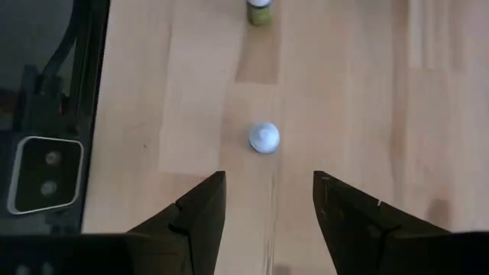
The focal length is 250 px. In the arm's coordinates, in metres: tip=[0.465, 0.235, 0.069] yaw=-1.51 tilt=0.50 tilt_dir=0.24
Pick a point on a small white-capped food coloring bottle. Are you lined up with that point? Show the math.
Small white-capped food coloring bottle: at (265, 137)
Spot straight below the gripper: (273, 177)
Offset right in the image ≈ -0.005 m
Offset up in the image ≈ 0.024 m
Image right, in the arm's axes = (cos(yaw), sin(yaw)) = (cos(-1.51), sin(-1.51)) = (0.061, -0.998)
Image up, in the arm's axes = (-sin(yaw), cos(yaw)) = (0.998, 0.061)
Move = offset right * image right + offset up * image up = -0.005 * (0.061, -0.998) + 0.024 * (0.998, 0.061) = (0.024, 0.006) m
Target = tip + move = (0.465, 0.235) + (0.024, 0.006) = (0.489, 0.241) m
Length of the move = sqrt(0.024^2 + 0.006^2) = 0.025 m
Lined up (within 0.02 m)? 0.025 >= 0.02, so no
